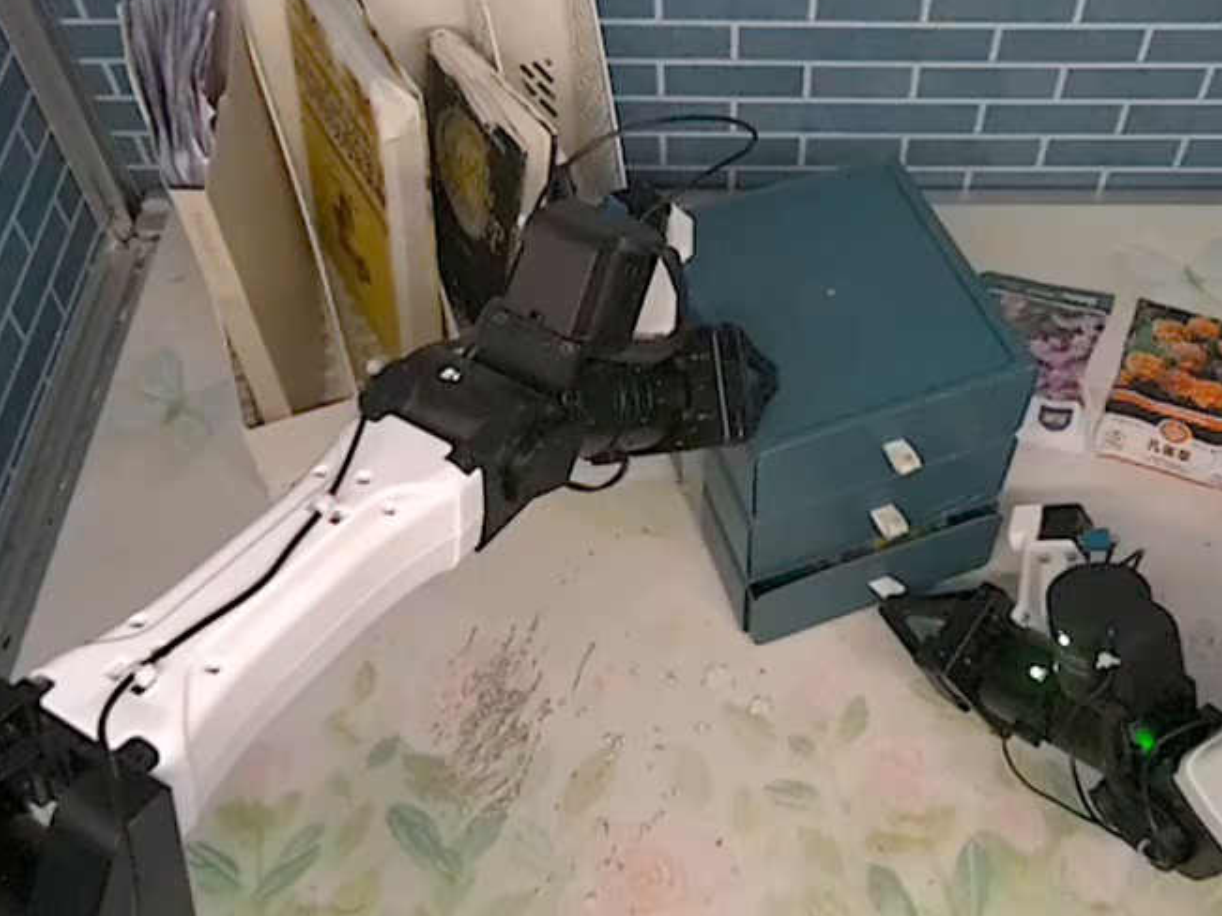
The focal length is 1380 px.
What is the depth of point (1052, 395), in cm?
109.3
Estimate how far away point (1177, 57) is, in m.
1.155
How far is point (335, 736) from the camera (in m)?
0.920
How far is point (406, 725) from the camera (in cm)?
92.8
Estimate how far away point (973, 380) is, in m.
0.835
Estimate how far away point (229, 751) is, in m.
0.484
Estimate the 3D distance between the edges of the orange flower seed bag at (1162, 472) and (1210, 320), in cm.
15.4
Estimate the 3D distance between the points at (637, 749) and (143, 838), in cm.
52.1
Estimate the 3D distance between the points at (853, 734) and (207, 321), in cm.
50.6
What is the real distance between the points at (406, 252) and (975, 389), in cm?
42.6
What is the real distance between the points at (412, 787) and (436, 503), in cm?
42.3
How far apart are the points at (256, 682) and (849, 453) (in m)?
0.408
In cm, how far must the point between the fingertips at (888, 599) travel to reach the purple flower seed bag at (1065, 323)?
32.1
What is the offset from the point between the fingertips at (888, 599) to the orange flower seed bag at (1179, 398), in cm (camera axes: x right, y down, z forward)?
25.0, -12.7, 15.9
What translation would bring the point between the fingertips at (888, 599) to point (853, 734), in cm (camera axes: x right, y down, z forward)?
-2.5, 8.8, -1.3
